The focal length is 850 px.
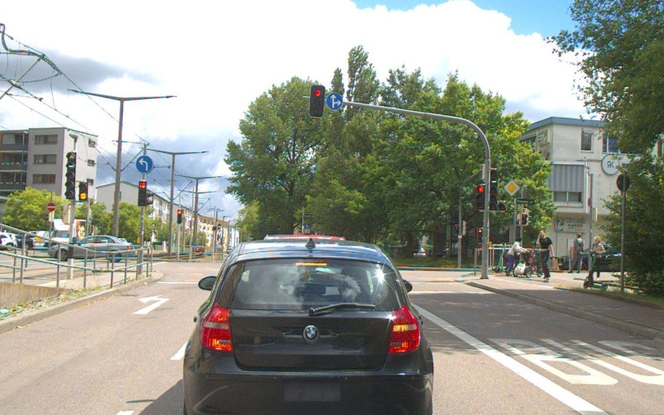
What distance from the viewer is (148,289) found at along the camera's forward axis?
2218 centimetres

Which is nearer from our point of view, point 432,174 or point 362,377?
point 362,377

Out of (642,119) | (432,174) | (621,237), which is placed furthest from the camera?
(432,174)

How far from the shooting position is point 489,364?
999cm

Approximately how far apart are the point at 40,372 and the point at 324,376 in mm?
4804

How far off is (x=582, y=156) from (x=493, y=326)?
51.9 metres

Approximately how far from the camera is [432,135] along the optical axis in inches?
2314

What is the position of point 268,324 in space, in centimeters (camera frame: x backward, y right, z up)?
(-540, -40, -71)

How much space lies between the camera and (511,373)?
9.40 metres

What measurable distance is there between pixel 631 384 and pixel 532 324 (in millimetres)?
5948

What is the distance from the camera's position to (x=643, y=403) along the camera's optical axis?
25.7ft

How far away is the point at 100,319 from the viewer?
564 inches

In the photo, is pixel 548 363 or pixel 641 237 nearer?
pixel 548 363

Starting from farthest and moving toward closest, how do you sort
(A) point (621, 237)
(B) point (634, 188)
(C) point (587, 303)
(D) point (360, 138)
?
(D) point (360, 138), (A) point (621, 237), (B) point (634, 188), (C) point (587, 303)

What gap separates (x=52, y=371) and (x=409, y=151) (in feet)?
172

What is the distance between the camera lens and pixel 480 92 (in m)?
60.2

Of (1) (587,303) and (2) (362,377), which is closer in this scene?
(2) (362,377)

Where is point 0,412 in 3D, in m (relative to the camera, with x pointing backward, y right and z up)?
(-6.93, -2.72, -1.60)

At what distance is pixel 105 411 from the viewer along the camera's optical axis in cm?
710

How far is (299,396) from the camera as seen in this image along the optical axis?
5.15 m

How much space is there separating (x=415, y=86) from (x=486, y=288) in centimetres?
4672

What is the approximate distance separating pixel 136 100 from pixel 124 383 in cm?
4634

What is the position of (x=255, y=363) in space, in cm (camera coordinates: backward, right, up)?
(-533, -48, -93)
